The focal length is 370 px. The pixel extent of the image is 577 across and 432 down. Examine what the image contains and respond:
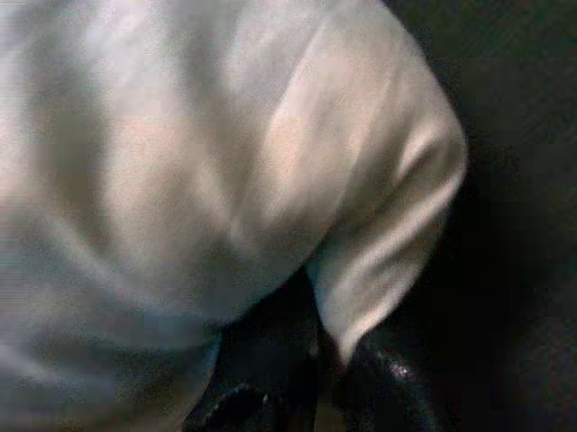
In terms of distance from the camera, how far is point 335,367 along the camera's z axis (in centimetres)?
6.9

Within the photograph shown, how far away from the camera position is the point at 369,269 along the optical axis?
0.062 meters

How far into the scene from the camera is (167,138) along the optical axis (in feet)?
0.184

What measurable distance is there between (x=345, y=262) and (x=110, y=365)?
47 mm

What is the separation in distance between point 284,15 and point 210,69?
1.7cm

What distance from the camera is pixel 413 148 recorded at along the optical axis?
0.058m

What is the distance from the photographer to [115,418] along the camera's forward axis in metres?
0.075

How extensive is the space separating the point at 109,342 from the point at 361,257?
0.046m

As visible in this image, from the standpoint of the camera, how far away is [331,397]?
73mm

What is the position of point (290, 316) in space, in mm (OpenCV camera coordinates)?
(0, 19, 66)

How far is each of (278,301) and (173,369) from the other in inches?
1.01

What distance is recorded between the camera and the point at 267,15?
0.208 ft

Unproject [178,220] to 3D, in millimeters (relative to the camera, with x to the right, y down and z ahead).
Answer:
(-17, 1, 55)

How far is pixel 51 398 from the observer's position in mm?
69

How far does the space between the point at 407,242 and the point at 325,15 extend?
0.135ft

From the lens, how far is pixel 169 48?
0.197ft

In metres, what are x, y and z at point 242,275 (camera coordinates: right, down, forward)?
(-0.008, 0.010, 0.061)

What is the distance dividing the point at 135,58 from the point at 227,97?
17mm
